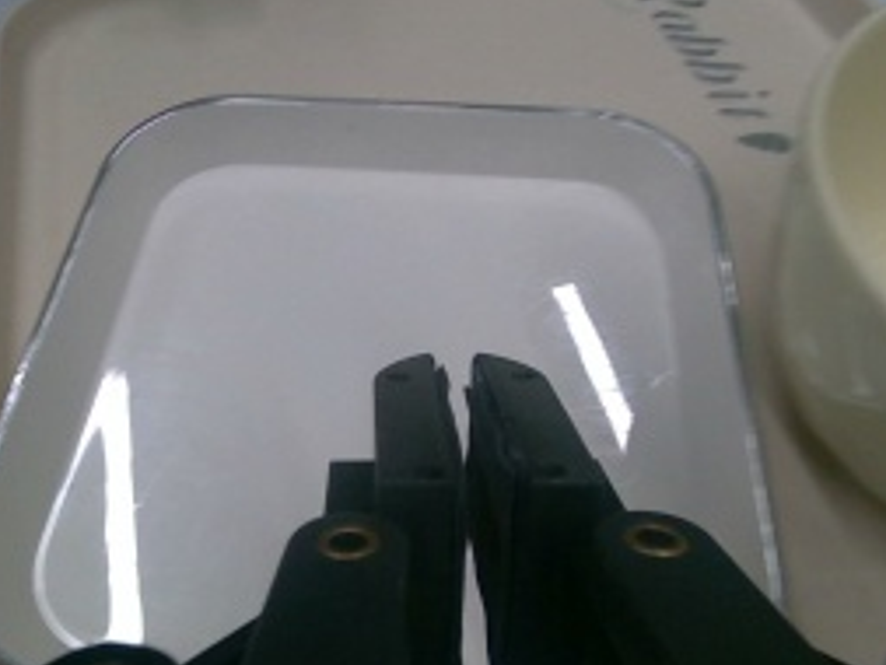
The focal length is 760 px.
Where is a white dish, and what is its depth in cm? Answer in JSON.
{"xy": [320, 239], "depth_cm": 20.3}
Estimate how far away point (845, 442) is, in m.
0.14
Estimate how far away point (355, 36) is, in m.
0.25
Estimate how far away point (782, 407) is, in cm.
17.1
